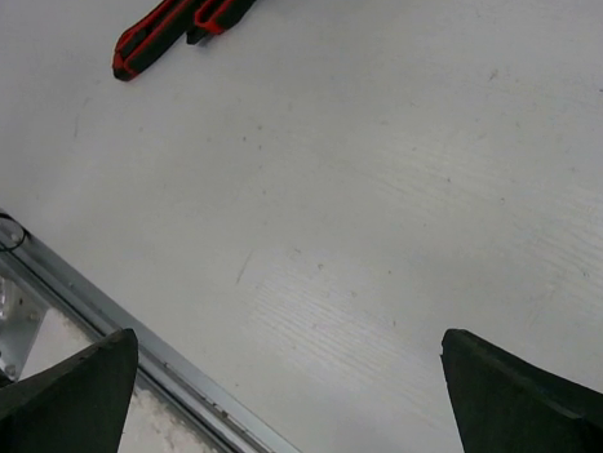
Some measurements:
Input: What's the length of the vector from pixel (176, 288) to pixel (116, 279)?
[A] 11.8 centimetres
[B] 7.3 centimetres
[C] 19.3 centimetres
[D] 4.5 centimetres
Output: B
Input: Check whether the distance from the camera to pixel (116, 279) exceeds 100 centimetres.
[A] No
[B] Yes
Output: A
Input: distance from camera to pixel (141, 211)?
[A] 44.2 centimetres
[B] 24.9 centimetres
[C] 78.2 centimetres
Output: A
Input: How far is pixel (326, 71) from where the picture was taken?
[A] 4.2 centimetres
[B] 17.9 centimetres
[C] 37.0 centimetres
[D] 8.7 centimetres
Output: C
